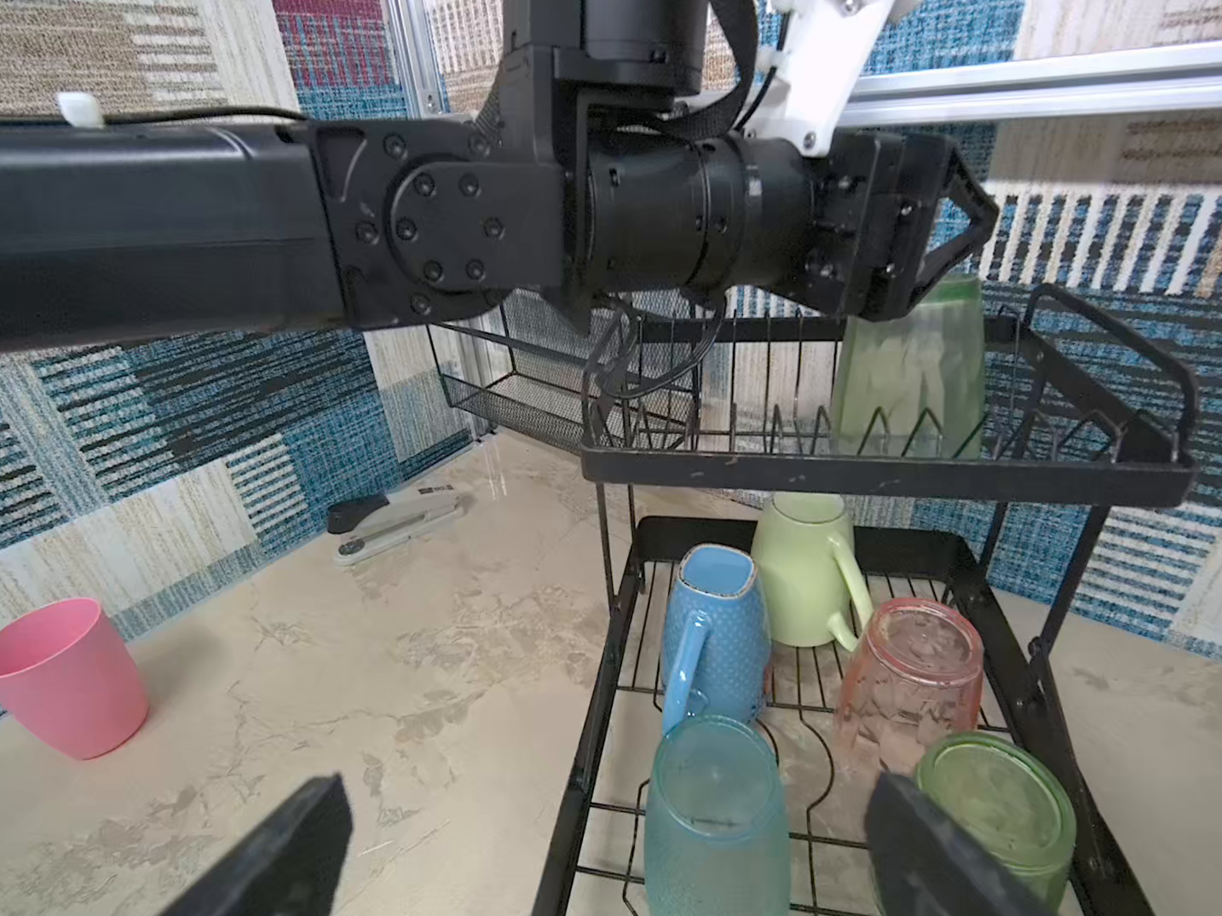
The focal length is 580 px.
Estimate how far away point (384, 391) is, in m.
0.815
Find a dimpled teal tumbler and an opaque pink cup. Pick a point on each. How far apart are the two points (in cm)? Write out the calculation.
Dimpled teal tumbler: pixel (713, 838), depth ≈ 24.9 cm
Opaque pink cup: pixel (54, 663), depth ≈ 42.2 cm
Difference across the image ≈ 45.2 cm
Depth difference = 42.2 − 24.9 = 17.3 cm
Distance = √(difference across the image² + depth difference²) = √(45.2² + 17.3²) = 48.4 cm
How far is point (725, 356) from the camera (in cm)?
64.7
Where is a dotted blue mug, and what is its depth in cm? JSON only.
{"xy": [713, 649], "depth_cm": 38.2}
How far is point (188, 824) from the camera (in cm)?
41.8
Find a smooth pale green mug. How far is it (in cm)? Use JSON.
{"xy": [804, 528], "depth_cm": 43.6}
